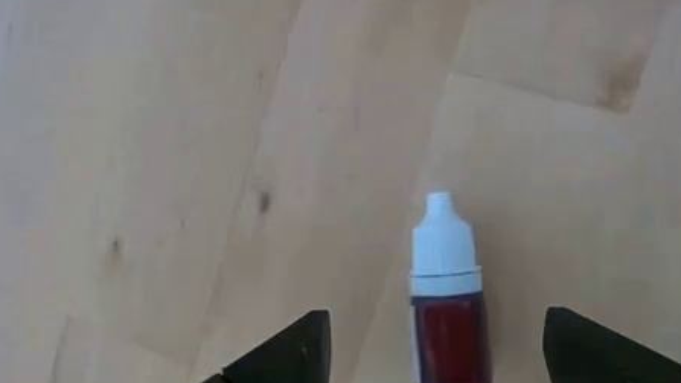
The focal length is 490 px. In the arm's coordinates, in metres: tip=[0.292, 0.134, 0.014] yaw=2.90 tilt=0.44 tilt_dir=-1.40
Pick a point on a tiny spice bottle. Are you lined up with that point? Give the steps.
Tiny spice bottle: at (451, 347)
Going straight down, the gripper lands at: (436, 324)
Offset right in the image ≈ 0.004 m
Offset up in the image ≈ -0.005 m
Image right, in the arm's axes = (cos(yaw), sin(yaw)) = (cos(2.90), sin(2.90)) = (-0.971, 0.239)
Image up, in the arm's axes = (-sin(yaw), cos(yaw)) = (-0.239, -0.971)
Move = offset right · image right + offset up · image up = 0.004 · (-0.971, 0.239) + (-0.005) · (-0.239, -0.971) = (-0.003, 0.006) m
New position = tip + move = (0.292, 0.134) + (-0.003, 0.006) = (0.289, 0.140) m
Length of the move = √((-0.003)² + 0.006²) = 0.007 m
Lined up (within 0.02 m)? 0.007 < 0.02, so yes
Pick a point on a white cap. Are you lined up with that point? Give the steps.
White cap: at (444, 275)
Going straight down, the gripper lands at: (436, 324)
Offset right in the image ≈ 0.002 m
Offset up in the image ≈ 0.011 m
Image right, in the arm's axes = (cos(yaw), sin(yaw)) = (cos(2.90), sin(2.90)) = (-0.971, 0.239)
Image up, in the arm's axes = (-sin(yaw), cos(yaw)) = (-0.239, -0.971)
Move = offset right · image right + offset up · image up = 0.002 · (-0.971, 0.239) + 0.011 · (-0.239, -0.971) = (-0.005, -0.010) m
New position = tip + move = (0.292, 0.134) + (-0.005, -0.010) = (0.287, 0.124) m
Length of the move = √((-0.005)² + (-0.010)²) = 0.011 m
Lined up (within 0.02 m)? 0.011 < 0.02, so yes
